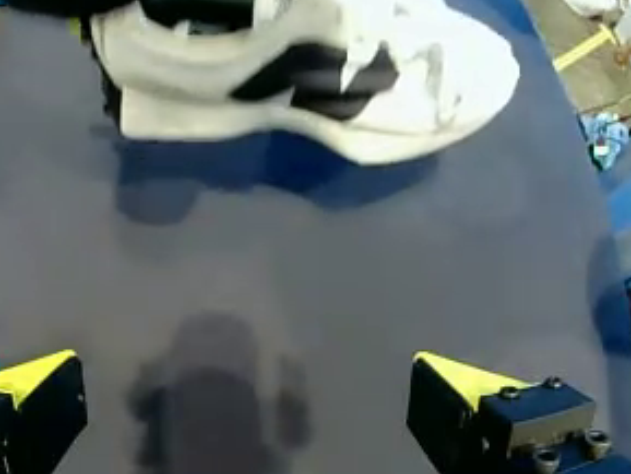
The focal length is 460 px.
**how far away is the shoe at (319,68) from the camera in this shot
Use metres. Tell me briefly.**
0.241 meters or so.

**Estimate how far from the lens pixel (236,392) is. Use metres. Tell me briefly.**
I'd say 0.343 meters.

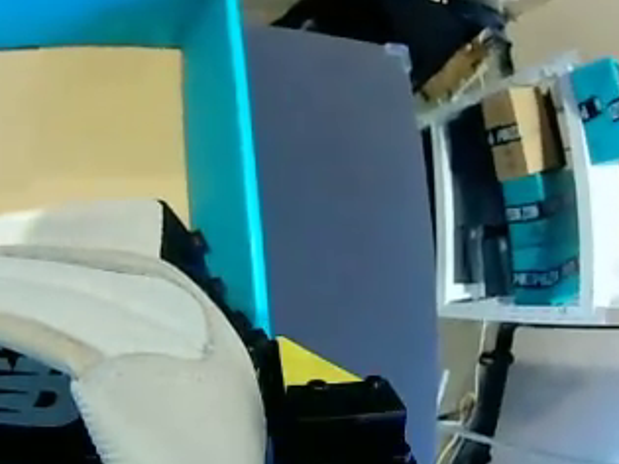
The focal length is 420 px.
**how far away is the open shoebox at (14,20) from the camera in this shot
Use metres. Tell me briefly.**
0.248 meters or so.

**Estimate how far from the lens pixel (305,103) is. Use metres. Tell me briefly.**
I'd say 0.456 meters.

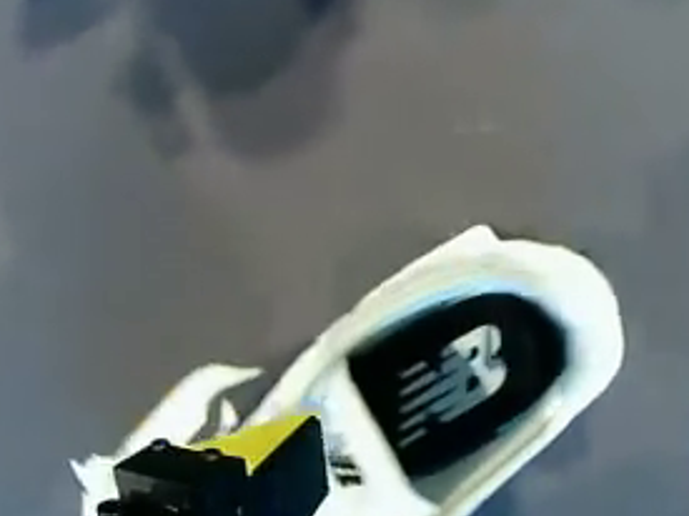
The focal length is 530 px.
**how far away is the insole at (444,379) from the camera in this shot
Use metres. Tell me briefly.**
0.209 meters or so.

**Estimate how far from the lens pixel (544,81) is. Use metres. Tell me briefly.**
I'd say 0.251 meters.

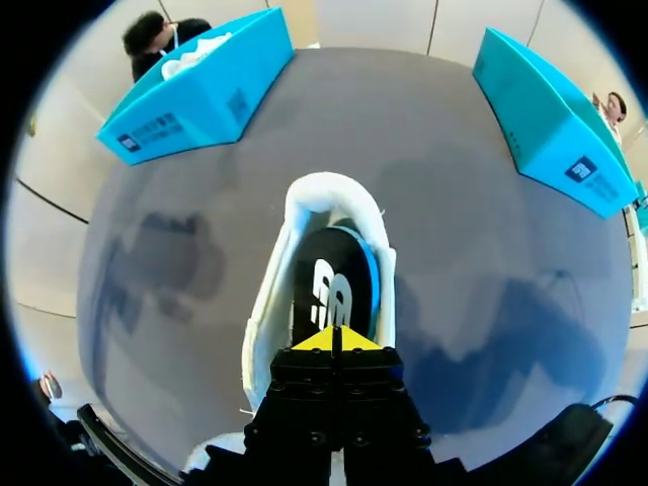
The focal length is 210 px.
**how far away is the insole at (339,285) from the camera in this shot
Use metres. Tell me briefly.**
0.114 meters or so.

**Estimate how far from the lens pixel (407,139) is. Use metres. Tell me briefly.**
I'd say 0.233 meters.

